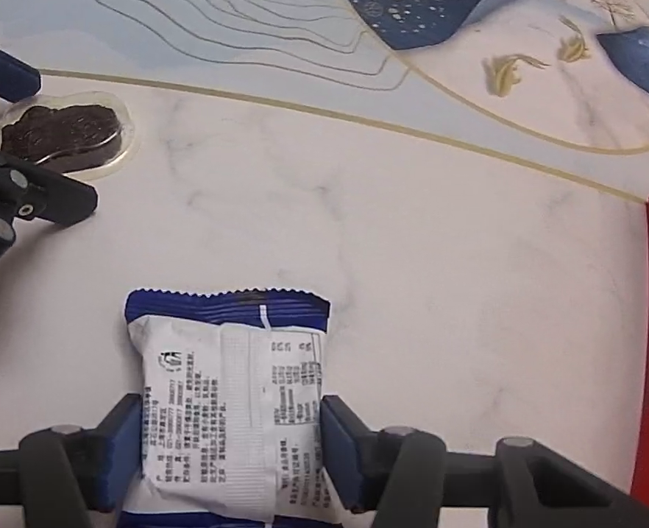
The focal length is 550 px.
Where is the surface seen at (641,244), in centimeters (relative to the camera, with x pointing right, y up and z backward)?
(15.2, 1.0, -23.1)

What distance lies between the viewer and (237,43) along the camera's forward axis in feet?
0.816

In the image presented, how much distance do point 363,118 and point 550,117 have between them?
0.101 m

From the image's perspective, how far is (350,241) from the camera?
0.207 meters

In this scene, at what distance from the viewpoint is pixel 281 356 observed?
149 millimetres

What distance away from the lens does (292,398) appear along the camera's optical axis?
14.2cm

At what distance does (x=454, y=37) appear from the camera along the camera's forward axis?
27.4 centimetres

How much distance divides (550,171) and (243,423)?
184 mm

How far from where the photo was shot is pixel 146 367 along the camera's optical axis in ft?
0.458

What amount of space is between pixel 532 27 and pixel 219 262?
0.238m

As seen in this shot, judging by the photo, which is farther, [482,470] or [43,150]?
[43,150]

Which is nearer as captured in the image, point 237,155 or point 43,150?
point 43,150

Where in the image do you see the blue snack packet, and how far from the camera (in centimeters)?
(235, 419), 13.6 centimeters

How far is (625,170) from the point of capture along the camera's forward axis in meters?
0.251

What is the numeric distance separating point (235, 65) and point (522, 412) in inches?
7.55

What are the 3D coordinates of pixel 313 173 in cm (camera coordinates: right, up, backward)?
(-0.4, 3.6, -21.9)

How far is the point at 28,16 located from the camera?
0.807 feet

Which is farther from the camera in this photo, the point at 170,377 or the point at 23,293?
the point at 23,293
